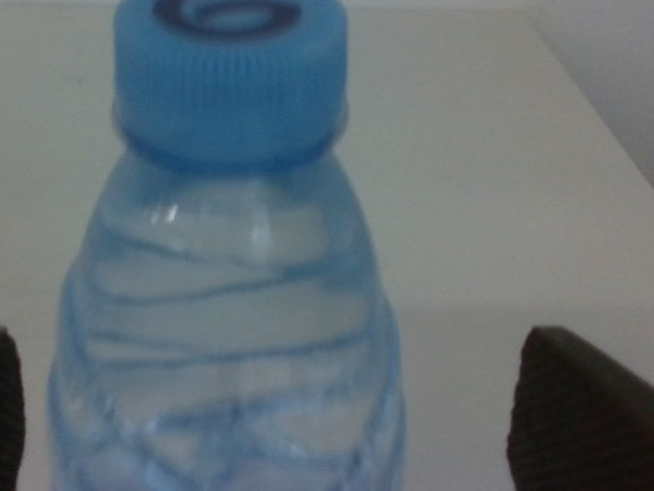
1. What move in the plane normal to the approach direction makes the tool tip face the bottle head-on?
1.5 cm right; 9.1 cm down
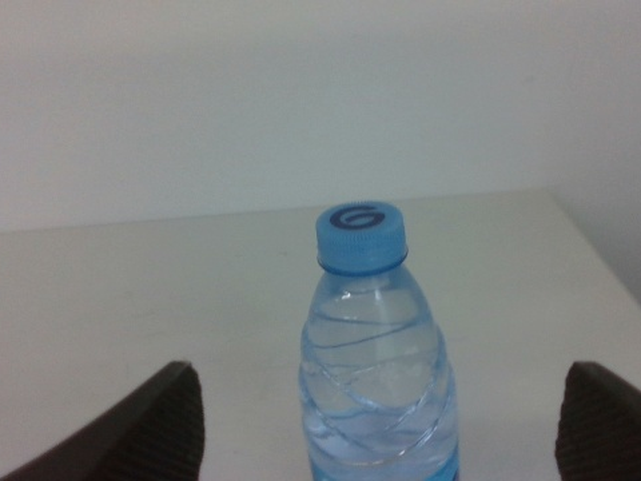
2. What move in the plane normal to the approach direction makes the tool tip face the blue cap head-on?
0.4 cm left; 0.4 cm up
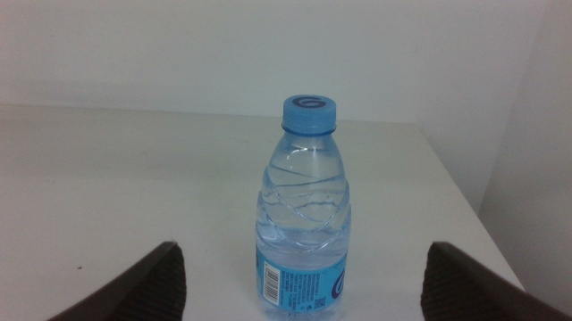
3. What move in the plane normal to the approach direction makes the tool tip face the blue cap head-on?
0.6 cm right; 1.5 cm up
